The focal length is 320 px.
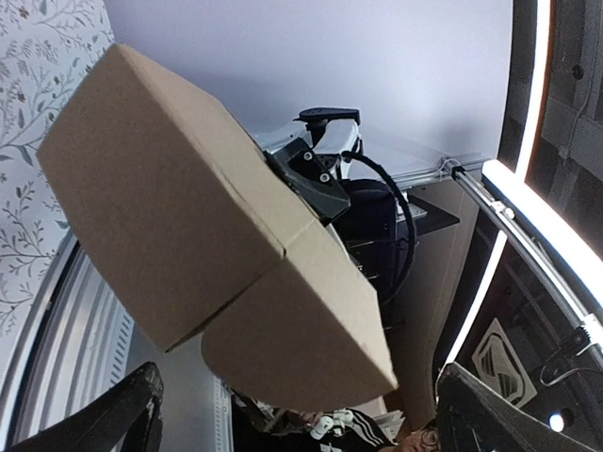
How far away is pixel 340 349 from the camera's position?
0.087 metres

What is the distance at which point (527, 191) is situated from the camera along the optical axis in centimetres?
57.7

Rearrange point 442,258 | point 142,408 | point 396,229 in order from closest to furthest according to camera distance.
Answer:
point 142,408 < point 396,229 < point 442,258

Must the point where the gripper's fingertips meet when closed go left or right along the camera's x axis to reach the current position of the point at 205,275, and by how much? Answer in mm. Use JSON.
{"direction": "left", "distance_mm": 28}

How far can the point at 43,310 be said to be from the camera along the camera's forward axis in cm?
24.1

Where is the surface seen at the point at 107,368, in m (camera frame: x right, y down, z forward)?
(-0.230, 0.177, 0.312)

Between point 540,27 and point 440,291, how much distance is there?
298.8cm

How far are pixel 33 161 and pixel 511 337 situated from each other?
350.4 centimetres

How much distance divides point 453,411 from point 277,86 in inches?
26.45

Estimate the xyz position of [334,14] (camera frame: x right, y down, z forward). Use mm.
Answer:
(73, -425, 564)

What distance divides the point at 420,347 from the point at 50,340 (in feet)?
14.816

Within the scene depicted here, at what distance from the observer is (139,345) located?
404 mm

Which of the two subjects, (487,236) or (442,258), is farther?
(442,258)

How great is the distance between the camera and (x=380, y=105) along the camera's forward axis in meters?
0.707

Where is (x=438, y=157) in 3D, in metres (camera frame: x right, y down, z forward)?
(0.387, -0.176, 0.820)

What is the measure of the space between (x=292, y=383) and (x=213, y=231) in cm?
5.2

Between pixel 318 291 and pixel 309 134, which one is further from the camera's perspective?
pixel 309 134

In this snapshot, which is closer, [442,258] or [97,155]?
[97,155]

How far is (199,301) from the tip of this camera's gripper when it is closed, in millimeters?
42

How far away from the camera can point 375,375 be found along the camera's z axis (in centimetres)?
8.7

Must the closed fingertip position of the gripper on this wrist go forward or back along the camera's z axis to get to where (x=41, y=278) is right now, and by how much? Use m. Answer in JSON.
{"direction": "forward", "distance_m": 0.156}

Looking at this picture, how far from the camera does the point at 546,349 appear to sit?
6.657ft

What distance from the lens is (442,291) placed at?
348.1cm

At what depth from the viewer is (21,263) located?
0.730ft

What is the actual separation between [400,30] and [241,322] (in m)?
0.720

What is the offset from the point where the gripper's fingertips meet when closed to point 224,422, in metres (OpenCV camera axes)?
(-0.172, 0.414, 0.540)

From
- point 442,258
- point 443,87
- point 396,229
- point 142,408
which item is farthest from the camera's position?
point 442,258
